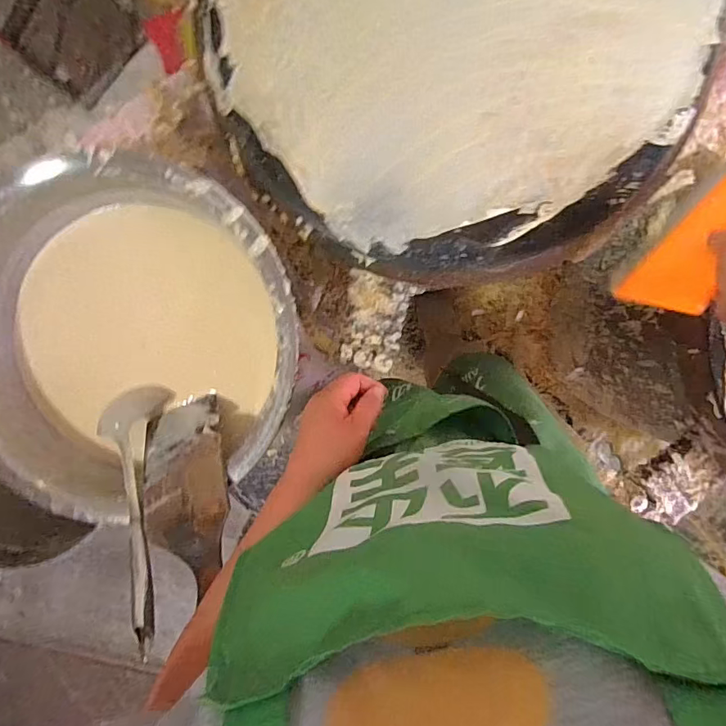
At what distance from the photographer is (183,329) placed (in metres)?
0.845

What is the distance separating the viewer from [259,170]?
2.069 feet

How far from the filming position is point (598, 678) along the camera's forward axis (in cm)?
17.4

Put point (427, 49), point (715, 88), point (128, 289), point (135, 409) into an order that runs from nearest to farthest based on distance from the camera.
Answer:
point (427, 49), point (135, 409), point (128, 289), point (715, 88)

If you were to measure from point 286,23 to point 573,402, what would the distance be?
3.738 feet

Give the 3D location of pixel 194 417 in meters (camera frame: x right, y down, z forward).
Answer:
(-0.239, 0.080, 0.689)

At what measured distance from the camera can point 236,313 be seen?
0.885 meters

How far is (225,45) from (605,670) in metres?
0.711

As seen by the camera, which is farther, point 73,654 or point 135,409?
point 73,654

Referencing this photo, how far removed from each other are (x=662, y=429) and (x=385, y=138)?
28.83 inches

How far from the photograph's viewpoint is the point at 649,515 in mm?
674

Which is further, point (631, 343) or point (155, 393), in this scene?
point (631, 343)

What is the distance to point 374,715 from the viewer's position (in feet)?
0.608

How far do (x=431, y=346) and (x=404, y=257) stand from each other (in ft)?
2.418

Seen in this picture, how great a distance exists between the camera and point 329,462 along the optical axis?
16.90 inches

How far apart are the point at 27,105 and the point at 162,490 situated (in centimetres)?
136.0

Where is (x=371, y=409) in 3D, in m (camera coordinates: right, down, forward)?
(0.009, 0.047, 0.468)

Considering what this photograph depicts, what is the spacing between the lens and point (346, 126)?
596 millimetres

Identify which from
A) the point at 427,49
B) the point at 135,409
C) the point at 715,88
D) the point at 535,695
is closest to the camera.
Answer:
the point at 535,695

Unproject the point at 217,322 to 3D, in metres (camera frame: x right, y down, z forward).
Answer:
(-0.259, -0.070, 0.873)

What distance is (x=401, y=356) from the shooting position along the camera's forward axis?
4.476 feet

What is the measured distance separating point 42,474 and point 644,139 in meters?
0.870

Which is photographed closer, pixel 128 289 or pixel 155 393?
pixel 155 393
